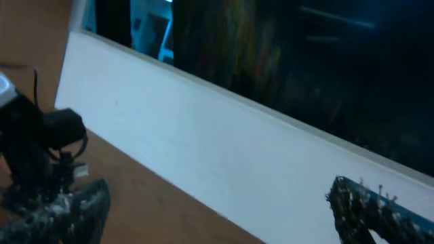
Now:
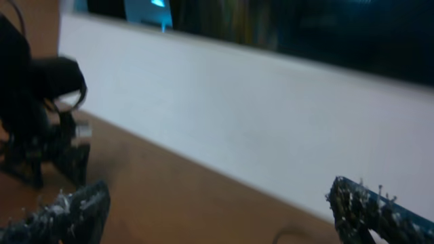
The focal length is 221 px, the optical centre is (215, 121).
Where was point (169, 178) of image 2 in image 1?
[154, 210]
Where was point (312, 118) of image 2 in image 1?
[288, 170]
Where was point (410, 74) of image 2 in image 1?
[376, 144]
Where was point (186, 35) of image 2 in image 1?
[185, 74]
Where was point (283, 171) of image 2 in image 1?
[258, 212]
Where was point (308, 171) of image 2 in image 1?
[280, 215]
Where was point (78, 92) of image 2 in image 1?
[80, 142]
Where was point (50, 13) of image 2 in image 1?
[59, 31]
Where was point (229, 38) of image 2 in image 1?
[223, 83]
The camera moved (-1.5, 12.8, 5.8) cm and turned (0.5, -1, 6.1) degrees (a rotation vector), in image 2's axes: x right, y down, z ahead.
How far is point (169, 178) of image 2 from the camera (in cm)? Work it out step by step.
Match in image 1: (154, 210)
Lens distortion: small
Corrected for the turn = (154, 210) rotated by (-0.5, 1, -6.1) degrees = (168, 218)
Disparity in y = 218 - 178 = 40 px
Pixels from centre = 218 - 121 = 97 px
Depth = (focal length × move down - pixels from centre × move ahead) / disparity = (221 × 12.8 - 97 × 5.8) / 40 = (2828.8 - 562.6) / 40 = 2266.2 / 40 = 56.7 cm
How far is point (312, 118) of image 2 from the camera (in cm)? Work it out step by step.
Match in image 1: (288, 170)
Lens distortion: small
Corrected for the turn = (288, 170) rotated by (-0.5, 1, -6.1) degrees = (297, 164)
Disparity in y = 164 - 118 = 46 px
Pixels from centre = 164 - 121 = 43 px
Depth = (focal length × move down - pixels from centre × move ahead) / disparity = (221 × 12.8 - 43 × 5.8) / 46 = (2828.8 - 249.4) / 46 = 2579.4 / 46 = 56.1 cm
